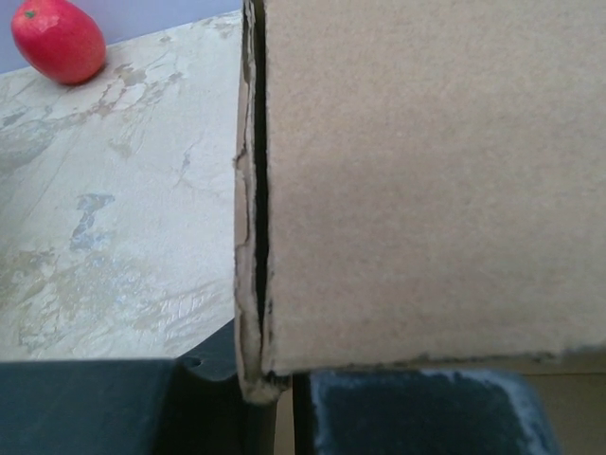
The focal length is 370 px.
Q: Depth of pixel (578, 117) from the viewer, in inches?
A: Roughly 2.6 inches
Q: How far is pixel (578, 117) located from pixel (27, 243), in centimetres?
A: Roughly 34.6 centimetres
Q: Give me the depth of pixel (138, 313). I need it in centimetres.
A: Roughly 24.5 centimetres
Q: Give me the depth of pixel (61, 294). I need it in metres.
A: Roughly 0.257 metres
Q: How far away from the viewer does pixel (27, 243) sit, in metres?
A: Roughly 0.284 metres
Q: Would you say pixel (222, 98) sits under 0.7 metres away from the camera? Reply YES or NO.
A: YES
